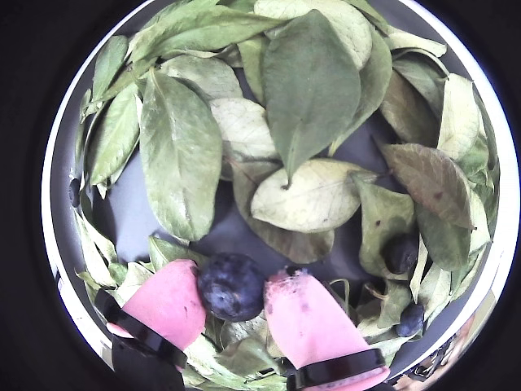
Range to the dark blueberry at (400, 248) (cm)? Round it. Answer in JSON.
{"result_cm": 10}
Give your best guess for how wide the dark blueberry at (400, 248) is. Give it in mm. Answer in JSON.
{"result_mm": 13}
